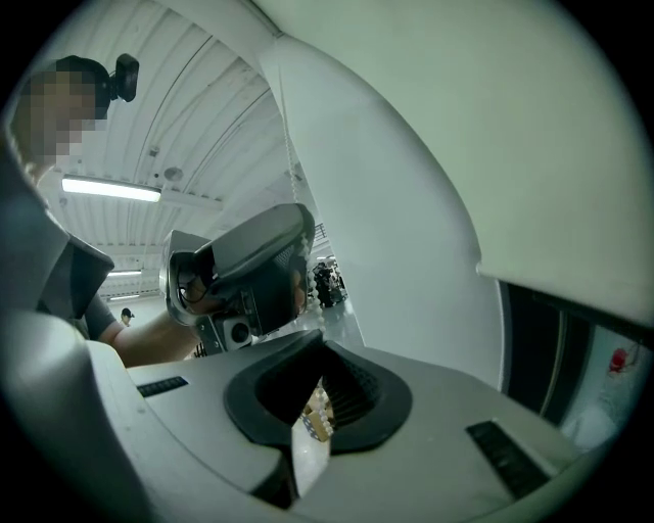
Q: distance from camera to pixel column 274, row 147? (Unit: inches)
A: 61.1 inches
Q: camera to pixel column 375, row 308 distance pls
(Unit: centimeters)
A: 25.7 centimeters
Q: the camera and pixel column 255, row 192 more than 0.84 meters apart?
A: yes
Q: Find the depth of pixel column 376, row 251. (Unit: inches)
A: 10.0 inches
